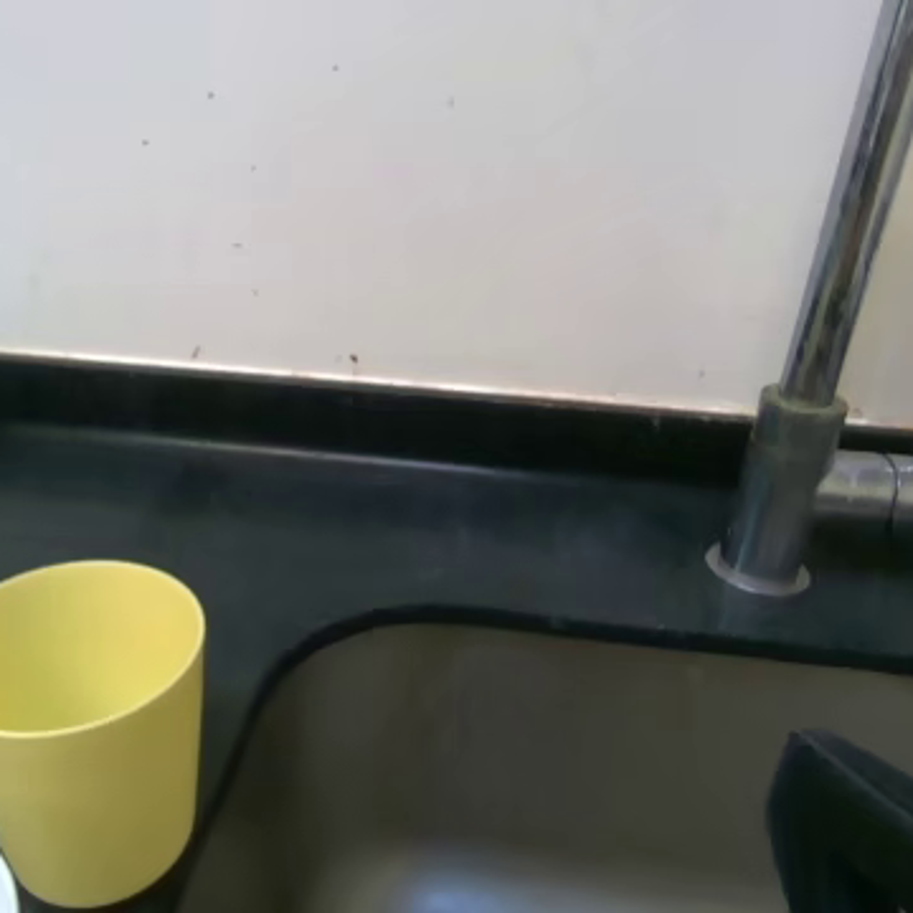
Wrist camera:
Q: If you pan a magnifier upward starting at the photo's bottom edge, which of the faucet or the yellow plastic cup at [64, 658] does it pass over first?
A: the yellow plastic cup
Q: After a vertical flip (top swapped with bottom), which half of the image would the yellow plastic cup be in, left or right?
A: left
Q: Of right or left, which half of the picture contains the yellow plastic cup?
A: left
